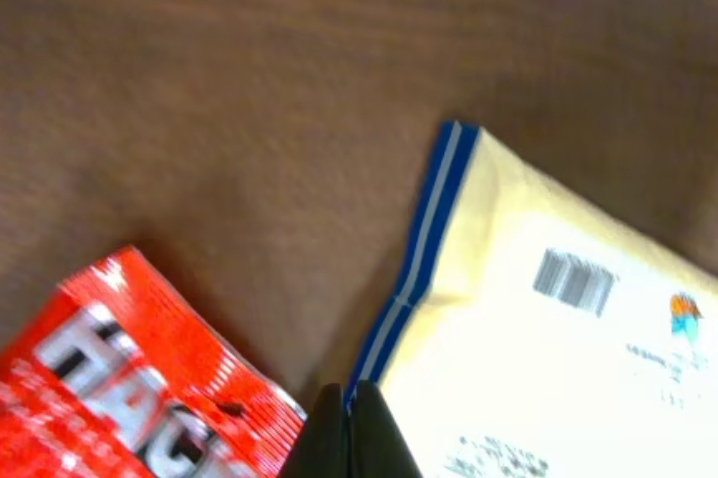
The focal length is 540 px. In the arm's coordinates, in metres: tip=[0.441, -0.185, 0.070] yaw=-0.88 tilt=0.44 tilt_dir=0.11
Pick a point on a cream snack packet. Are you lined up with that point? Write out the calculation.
Cream snack packet: pixel (606, 390)
Where the gripper would land: (289, 303)
Gap right in the picture ≈ 0.113 m
Gap up in the picture ≈ -0.035 m
Picture right, in the arm's axes = (cos(yaw), sin(yaw)) = (cos(-0.88), sin(-0.88)) = (0.637, -0.771)
Picture up, in the arm's axes = (-sin(yaw), cos(yaw)) = (0.771, 0.637)
Move = gap right * picture right + gap up * picture up = 0.113 * (0.637, -0.771) + (-0.035) * (0.771, 0.637) = (0.045, -0.109) m
New position = tip + move = (0.441, -0.185) + (0.045, -0.109) = (0.486, -0.294) m
Length of the move = sqrt(0.045^2 + (-0.109)^2) = 0.118 m
Lined up (within 0.02 m)? 0.118 >= 0.02, so no
